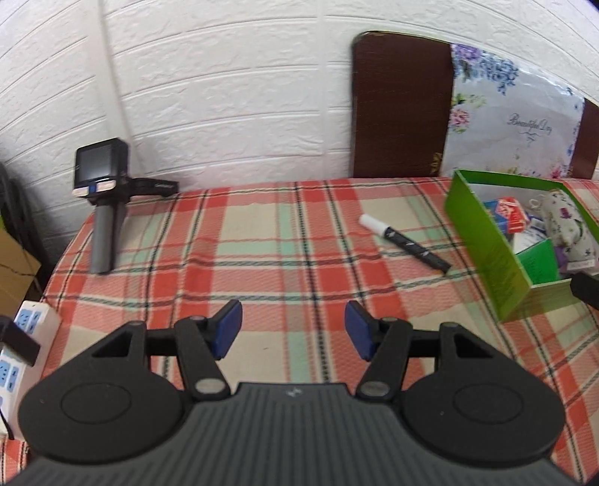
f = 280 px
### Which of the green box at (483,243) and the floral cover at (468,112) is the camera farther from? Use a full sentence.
Of the green box at (483,243) and the floral cover at (468,112), the one farther from the camera is the floral cover.

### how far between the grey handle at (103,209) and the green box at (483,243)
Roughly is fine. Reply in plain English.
Straight-line distance, the grey handle at (103,209) to the green box at (483,243): 47cm.

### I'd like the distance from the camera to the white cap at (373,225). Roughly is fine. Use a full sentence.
Seen from the camera, the white cap at (373,225) lies at a depth of 34cm.

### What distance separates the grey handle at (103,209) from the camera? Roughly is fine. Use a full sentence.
As far as I can tell, the grey handle at (103,209) is 31cm from the camera.

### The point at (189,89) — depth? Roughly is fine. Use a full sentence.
The depth of the point at (189,89) is 35cm.

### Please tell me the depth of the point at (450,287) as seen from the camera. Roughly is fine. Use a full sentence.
In camera coordinates, the point at (450,287) has a depth of 27cm.

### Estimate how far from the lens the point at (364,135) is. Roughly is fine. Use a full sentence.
The distance from the camera to the point at (364,135) is 41cm.

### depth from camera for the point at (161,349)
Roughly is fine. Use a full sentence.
The camera sees the point at (161,349) at a depth of 8cm.

